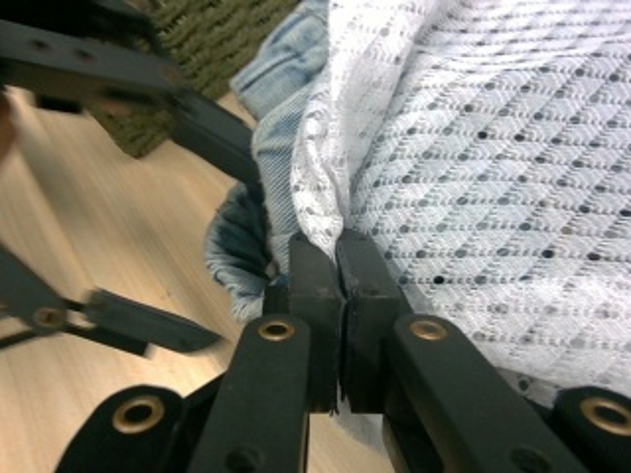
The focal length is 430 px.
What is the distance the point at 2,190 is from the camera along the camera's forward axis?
0.264 meters

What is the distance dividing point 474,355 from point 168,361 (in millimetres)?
170

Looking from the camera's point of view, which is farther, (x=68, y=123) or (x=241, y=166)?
(x=68, y=123)

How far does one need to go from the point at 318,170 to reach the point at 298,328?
0.128 feet

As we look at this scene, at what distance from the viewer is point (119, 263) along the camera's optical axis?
22.7 cm

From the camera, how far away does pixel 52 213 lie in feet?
0.817

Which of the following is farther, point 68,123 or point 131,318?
point 68,123

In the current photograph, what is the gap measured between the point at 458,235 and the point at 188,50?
197 mm

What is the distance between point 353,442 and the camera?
17.4cm

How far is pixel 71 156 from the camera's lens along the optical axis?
26.7cm

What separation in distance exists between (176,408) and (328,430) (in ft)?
0.442

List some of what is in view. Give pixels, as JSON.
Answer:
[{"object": "mesh bag", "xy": [525, 148]}, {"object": "denim", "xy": [286, 81]}]

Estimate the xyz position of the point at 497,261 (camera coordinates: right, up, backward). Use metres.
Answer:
(0.038, -0.005, -0.091)

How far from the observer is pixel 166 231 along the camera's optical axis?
0.757 feet

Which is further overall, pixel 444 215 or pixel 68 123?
pixel 68 123

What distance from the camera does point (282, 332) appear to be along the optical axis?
0.070m

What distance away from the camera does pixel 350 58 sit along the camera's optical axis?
0.094 meters

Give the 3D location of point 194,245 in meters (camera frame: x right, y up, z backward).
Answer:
(-0.065, -0.005, -0.225)
